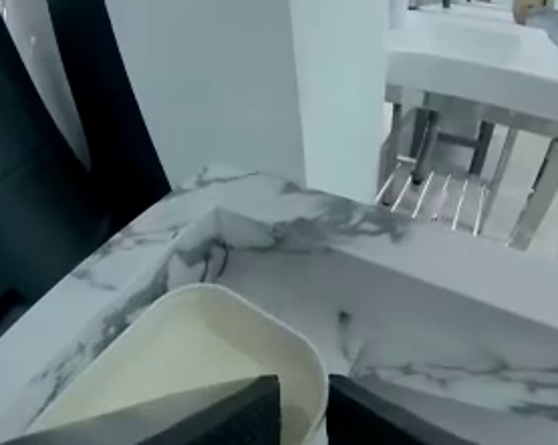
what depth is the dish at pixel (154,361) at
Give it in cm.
12.3 cm

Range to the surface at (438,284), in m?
0.093 m

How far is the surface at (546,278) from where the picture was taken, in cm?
8.7 cm

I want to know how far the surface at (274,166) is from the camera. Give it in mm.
261 mm

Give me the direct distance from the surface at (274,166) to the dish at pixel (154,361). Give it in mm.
184 mm

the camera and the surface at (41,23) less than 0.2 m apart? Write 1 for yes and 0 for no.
0

